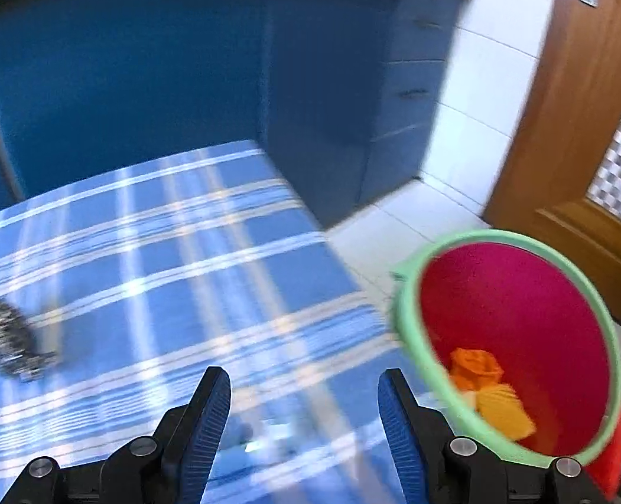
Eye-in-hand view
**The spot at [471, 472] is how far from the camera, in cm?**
6.2 cm.

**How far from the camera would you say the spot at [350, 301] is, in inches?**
9.6 in.

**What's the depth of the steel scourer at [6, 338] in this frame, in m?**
0.161 m.

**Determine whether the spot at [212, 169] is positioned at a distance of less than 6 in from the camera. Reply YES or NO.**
NO.

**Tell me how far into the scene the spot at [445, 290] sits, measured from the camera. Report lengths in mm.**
369 mm.

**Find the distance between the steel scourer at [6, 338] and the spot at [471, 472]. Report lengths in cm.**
24.3 cm.

